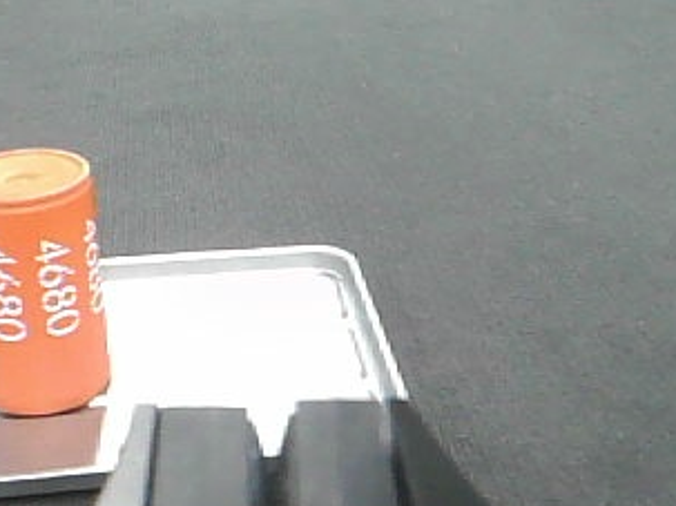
real distance the orange capacitor at pixel (25, 284) to the surface at (384, 449) (cm) = 27
the surface at (224, 85) / the surface at (81, 435) distance (cm) = 39
deeper of the orange capacitor at pixel (25, 284) and the surface at (518, 377) = surface at (518, 377)
closest between the surface at (224, 85) and the surface at (181, 21) = surface at (224, 85)
closer to camera (the surface at (476, 259) vs the surface at (384, 449)) = surface at (384, 449)
the surface at (181, 21) ↔ the surface at (12, 355) distance (cm) = 54
the surface at (476, 259) → the surface at (518, 377) length (cm) = 10
camera range to the surface at (12, 355) (cm) = 37
